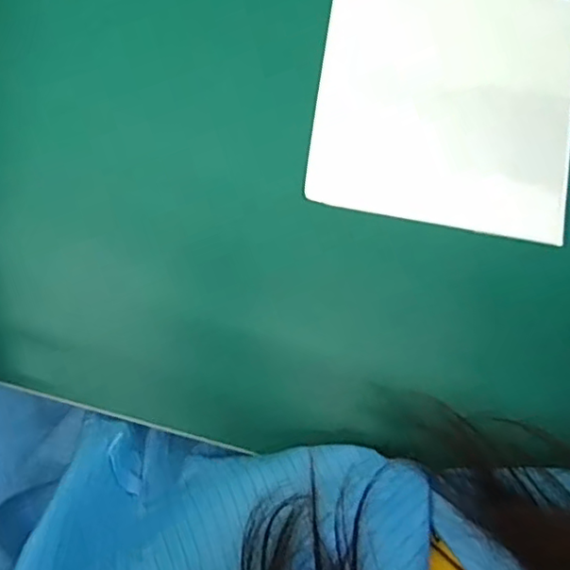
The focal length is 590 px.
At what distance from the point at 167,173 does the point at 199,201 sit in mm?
28

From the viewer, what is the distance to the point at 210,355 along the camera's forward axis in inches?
14.52

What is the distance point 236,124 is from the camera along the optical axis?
36.6cm

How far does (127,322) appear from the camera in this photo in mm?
361

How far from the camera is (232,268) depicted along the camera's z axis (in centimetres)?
37.7

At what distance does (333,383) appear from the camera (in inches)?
14.27

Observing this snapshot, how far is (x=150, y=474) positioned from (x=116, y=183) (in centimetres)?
17.6

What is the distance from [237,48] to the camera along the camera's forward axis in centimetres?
35.2

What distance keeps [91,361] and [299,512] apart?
162 millimetres

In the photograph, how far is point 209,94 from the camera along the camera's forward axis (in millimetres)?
363

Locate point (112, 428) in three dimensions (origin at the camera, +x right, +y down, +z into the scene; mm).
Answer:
(-94, 75, 311)

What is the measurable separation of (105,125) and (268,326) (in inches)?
6.52

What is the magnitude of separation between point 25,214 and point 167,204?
0.292ft

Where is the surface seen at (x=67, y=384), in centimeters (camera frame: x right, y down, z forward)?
(-12.9, 5.6, 33.4)

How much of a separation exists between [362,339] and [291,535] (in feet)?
0.477

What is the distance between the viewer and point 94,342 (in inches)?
13.76

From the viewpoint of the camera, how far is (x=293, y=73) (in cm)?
35.1

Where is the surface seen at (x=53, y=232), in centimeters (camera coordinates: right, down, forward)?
(-14.6, -3.4, 34.7)

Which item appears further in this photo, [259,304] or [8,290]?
[259,304]
